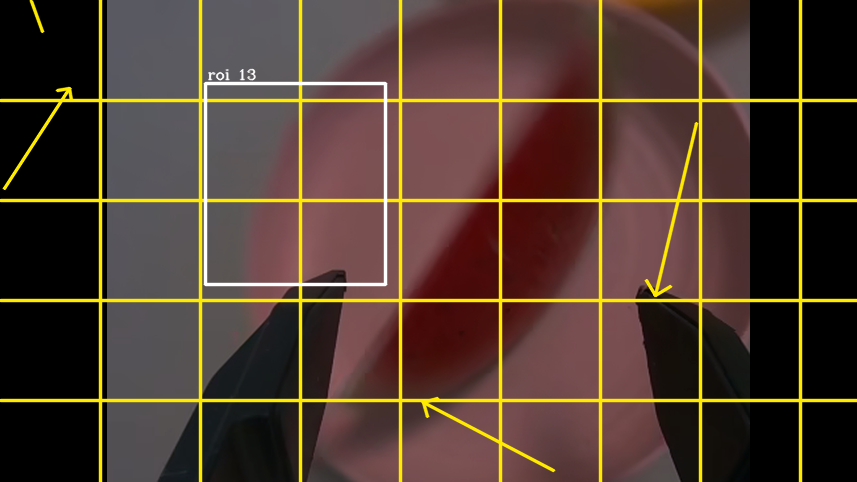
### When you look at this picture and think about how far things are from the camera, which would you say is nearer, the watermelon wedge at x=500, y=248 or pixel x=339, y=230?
watermelon wedge at x=500, y=248

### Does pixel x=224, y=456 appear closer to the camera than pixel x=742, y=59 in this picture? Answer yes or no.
Yes

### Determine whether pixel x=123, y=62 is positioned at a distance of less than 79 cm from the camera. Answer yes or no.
Yes

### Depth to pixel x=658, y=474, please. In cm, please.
16.1

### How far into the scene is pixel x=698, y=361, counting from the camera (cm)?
9.4

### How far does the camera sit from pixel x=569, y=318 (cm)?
18.8

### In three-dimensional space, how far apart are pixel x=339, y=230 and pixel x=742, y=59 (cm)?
17.4

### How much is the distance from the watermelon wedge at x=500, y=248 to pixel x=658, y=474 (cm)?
9.5

